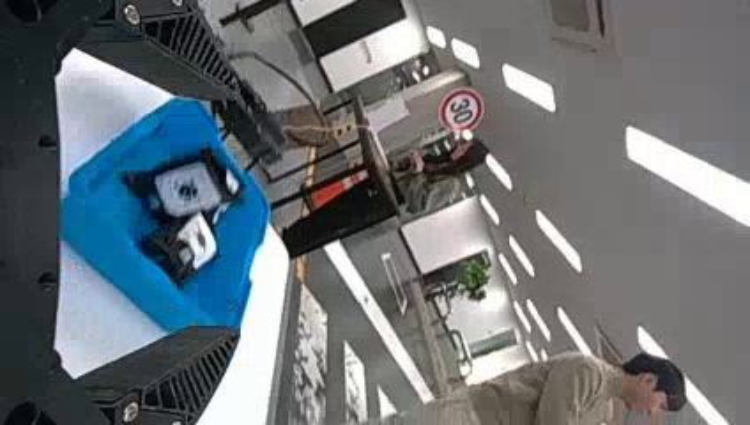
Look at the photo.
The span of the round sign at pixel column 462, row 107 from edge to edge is 44.2 cm.
